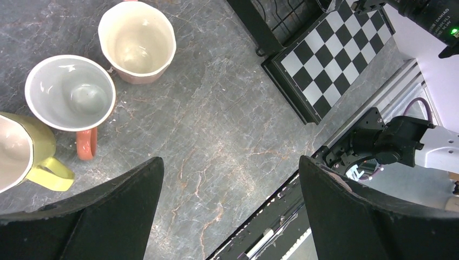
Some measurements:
### Suppose you trimmed away the right half of the picture. Would most of the yellow mug near (26, 132) remain? Answer in JSON.
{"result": "yes"}

### To centre the orange handle near (86, 136) in a zoomed-in view, which direction should the view window pan, left or right? Answer in JSON.
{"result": "left"}

### For 'the gripper does not have the yellow mug near (26, 132) on its ___ side' to be accurate in the camera view, which word goes in the blank, right or left? Answer in JSON.
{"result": "right"}

